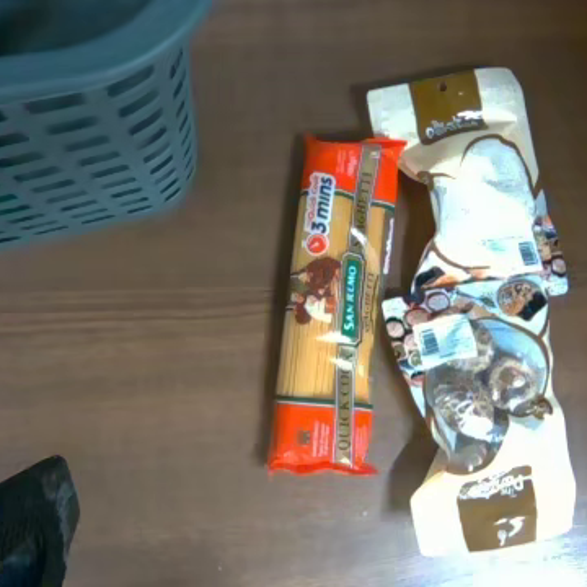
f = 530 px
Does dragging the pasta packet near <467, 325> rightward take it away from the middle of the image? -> yes
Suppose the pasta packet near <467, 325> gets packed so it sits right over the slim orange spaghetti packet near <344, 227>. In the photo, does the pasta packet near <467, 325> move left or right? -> left
